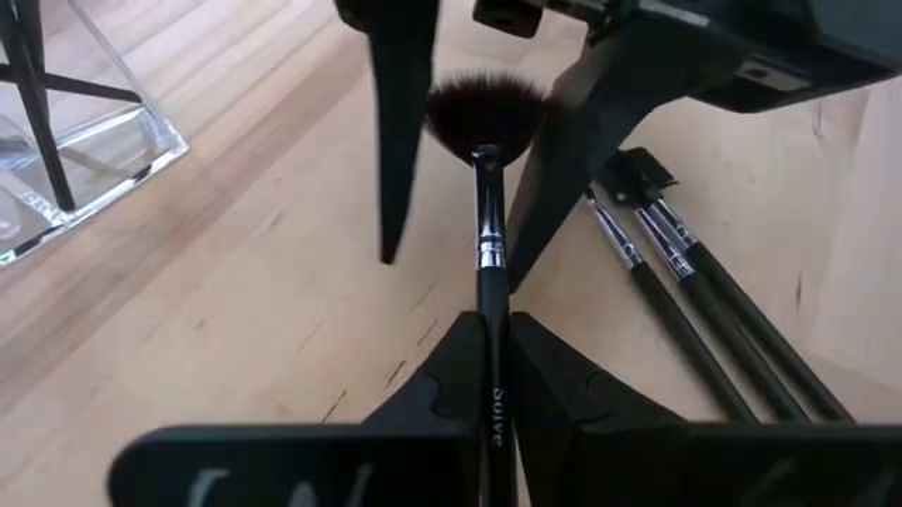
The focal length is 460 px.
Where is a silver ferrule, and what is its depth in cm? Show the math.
Position in the image: (678, 265)
Edges: (635, 211), (687, 275)
Size in pixels = √((687 − 635)² + (275 − 211)²) = 82 px
Real size ≈ 2.9 cm
Distance = focal length × real size / size in pixels = 460 × 2.9 / 82 = 16.3 cm
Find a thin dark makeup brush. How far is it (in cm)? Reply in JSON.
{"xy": [763, 330], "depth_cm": 13.5}
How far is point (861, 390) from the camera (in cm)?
12.6
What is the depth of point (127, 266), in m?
0.17
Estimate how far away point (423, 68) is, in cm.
11.0
